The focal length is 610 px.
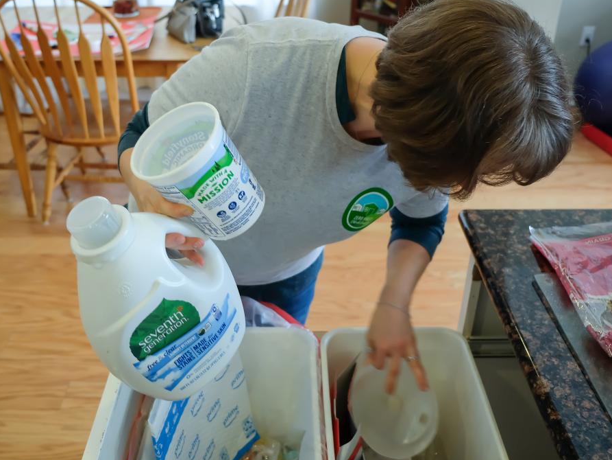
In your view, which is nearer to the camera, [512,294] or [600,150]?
[512,294]

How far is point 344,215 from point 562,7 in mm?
2811

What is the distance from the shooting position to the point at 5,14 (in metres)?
2.44

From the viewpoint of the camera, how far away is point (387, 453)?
781 mm

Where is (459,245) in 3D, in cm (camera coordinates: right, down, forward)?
(58, 6, 232)

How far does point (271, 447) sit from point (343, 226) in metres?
0.34

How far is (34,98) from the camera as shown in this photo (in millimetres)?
2239

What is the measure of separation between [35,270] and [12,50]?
740mm

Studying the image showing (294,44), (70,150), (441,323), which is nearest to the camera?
(294,44)

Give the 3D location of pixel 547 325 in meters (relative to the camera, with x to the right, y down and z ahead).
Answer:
(0.29, 0.11, 0.73)

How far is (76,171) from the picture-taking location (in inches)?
106

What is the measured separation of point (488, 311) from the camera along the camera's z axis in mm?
977

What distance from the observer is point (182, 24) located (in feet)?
7.25

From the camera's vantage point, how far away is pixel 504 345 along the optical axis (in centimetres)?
99

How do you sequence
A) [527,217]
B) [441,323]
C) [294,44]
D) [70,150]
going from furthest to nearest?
[70,150]
[441,323]
[527,217]
[294,44]

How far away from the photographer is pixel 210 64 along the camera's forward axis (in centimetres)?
78

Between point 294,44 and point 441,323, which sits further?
point 441,323

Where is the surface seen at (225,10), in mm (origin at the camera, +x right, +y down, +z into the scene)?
(-335, -905, 2549)

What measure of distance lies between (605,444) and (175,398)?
0.42 meters

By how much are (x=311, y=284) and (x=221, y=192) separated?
24.5 inches

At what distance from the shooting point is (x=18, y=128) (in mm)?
2280

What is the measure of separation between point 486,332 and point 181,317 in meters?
0.61

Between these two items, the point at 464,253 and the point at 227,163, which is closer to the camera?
the point at 227,163
